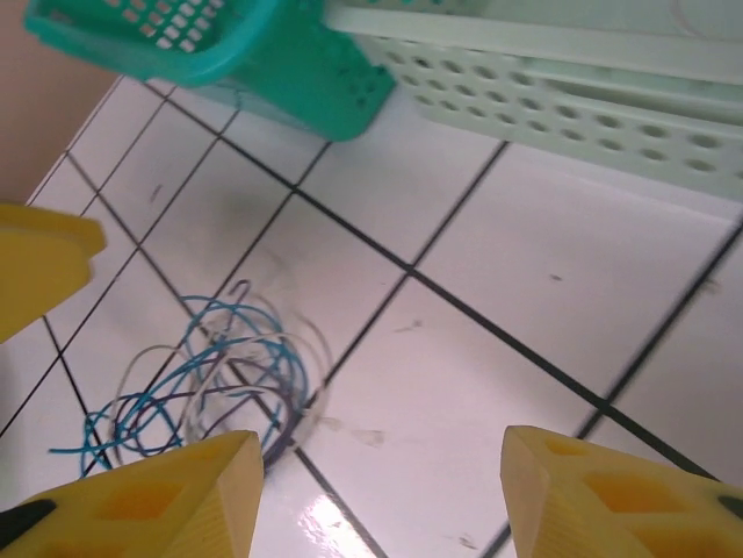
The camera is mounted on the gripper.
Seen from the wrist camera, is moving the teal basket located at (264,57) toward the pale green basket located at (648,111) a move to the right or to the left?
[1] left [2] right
2
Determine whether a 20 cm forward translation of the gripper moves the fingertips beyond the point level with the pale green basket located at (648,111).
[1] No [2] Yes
2
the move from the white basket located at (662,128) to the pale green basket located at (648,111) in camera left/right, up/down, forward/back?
0.7 cm to the left; 0.4 cm up; 0.5 cm back
